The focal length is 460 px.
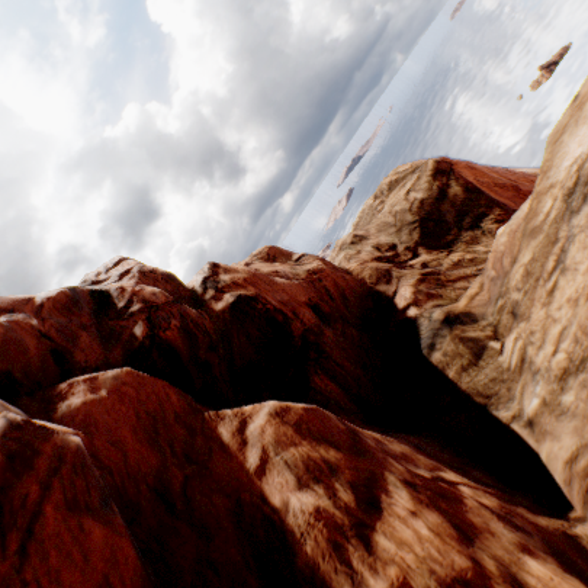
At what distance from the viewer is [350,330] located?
16.0 meters

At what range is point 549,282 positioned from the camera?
9.91 metres

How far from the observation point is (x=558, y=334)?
9354mm

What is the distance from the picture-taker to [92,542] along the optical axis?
4.34 meters

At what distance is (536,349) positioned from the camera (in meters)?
10.0

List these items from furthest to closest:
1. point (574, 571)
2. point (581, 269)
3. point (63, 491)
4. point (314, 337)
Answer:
point (314, 337)
point (581, 269)
point (574, 571)
point (63, 491)

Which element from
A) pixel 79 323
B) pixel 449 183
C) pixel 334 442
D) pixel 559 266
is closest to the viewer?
pixel 334 442

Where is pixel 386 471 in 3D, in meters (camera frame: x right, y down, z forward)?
(1.36, 2.64, 7.63)

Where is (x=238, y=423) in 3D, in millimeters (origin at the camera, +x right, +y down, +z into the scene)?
(-1002, 2202, 8305)

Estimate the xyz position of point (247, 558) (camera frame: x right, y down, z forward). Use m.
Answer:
(-0.64, 3.33, 6.30)

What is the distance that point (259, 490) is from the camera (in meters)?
7.01

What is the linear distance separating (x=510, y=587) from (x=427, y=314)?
31.3 ft

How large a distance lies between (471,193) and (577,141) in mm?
9218

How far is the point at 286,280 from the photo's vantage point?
16.2 metres

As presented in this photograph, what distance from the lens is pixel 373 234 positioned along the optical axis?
73.9 ft

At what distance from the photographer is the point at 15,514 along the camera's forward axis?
403cm

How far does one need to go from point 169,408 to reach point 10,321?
142 inches

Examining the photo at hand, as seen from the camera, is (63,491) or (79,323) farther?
(79,323)

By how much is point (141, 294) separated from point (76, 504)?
803 cm

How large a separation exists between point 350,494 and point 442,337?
741 centimetres

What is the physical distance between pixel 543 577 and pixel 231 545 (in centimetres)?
367

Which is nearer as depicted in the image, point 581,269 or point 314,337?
point 581,269

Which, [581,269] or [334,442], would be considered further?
[581,269]
